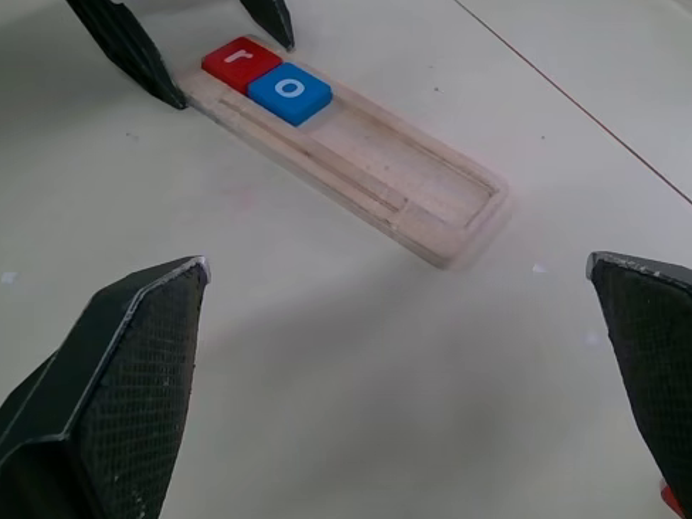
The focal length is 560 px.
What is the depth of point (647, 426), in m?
0.085
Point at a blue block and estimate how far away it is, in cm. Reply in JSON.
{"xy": [288, 92], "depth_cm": 27.3}
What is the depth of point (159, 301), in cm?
7.8
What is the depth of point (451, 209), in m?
0.254
